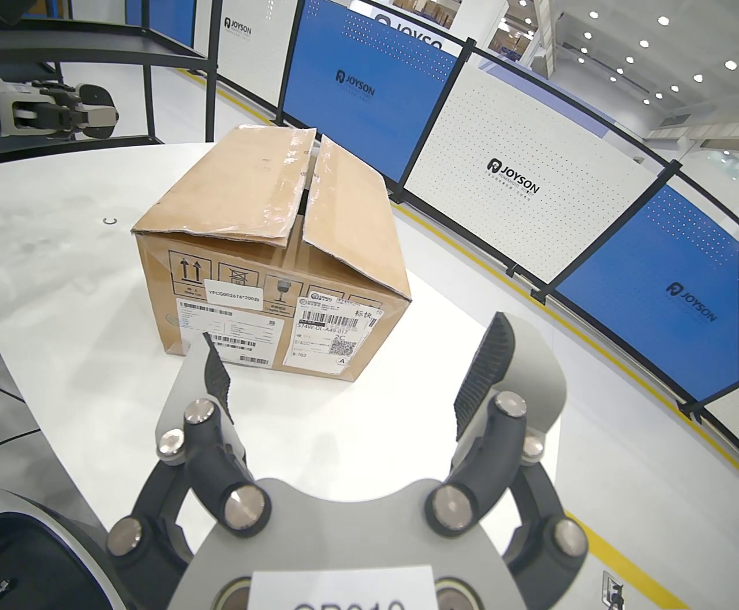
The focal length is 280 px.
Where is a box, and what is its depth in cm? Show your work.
Location: (306, 293)
Edge pixels: (134, 226), (404, 265)
Size in pixels = √((404 − 134)² + (265 − 226)²) = 273 px
Real size ≈ 23.5 cm
Depth = focal length × real size ÷ size in pixels = 280 × 23.5 ÷ 273 = 24.1 cm
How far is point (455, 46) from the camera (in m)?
1.82
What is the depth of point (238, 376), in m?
0.33
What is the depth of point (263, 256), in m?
0.24
